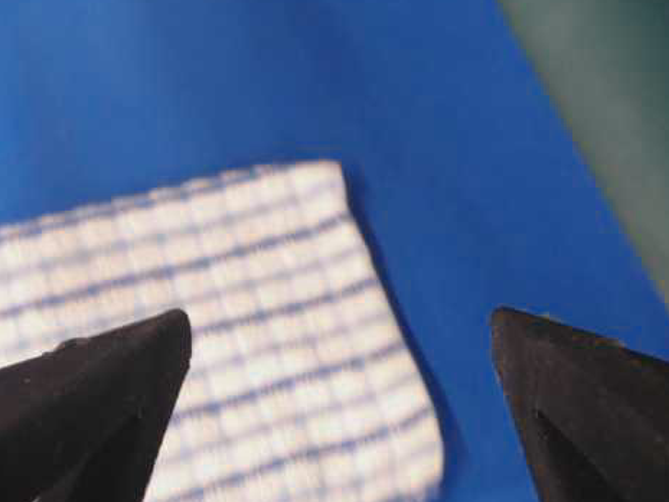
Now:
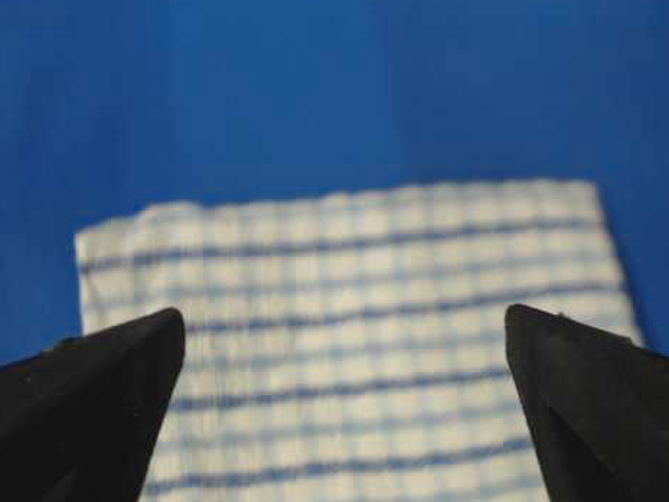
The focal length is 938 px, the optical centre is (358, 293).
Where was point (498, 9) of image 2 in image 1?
out of view
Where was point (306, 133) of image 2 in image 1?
out of view
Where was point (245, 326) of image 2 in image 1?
out of view
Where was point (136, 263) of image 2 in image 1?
out of view
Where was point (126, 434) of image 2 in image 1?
on the gripper
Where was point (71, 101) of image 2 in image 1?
out of view
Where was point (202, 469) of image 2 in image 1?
out of view
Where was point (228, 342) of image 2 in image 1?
out of view
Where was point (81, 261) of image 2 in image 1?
out of view
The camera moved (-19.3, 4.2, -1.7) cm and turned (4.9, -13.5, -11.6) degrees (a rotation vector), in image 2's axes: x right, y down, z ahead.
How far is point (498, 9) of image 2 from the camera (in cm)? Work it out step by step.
In image 1: out of view, so can't triangulate
Depth ≈ 40.6 cm
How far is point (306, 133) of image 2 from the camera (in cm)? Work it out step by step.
In image 1: out of view, so can't triangulate
Depth ≈ 36.6 cm
